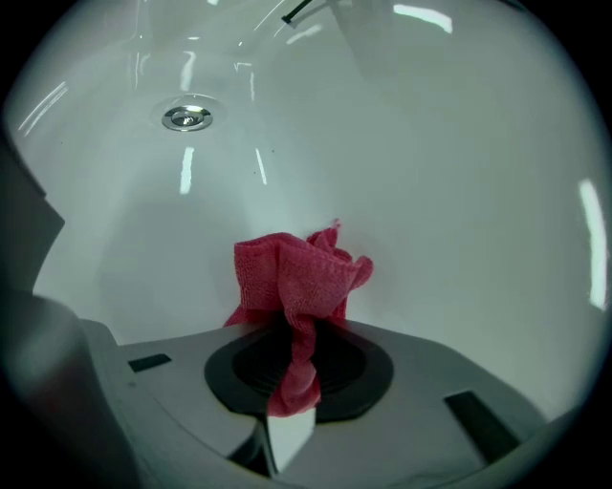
Operator: Is the surface at column 258, row 287 farther from the camera than the surface at column 397, row 210, or is it the other way around?
Robot: surface at column 397, row 210
Operator: Looking at this photo, what's the depth of the surface at column 369, row 184? Report lengths in cm. Number only.
Robot: 15.7
Operator: What's the distance from my viewpoint to the surface at column 204, row 188? Report lengths in cm. Number only.
Robot: 12.9
Operator: Determine the distance from the surface at column 397, row 210 to the surface at column 343, row 207. Report lengths in cm. Number only.
Robot: 6.4
Operator: Tell me whether the surface at column 336, row 326 is closer to the camera than the surface at column 343, row 207.
Robot: yep
Operator: Tell me the distance from the viewpoint to the surface at column 242, row 250. Report lengths in cm. Number only.
Robot: 8.5
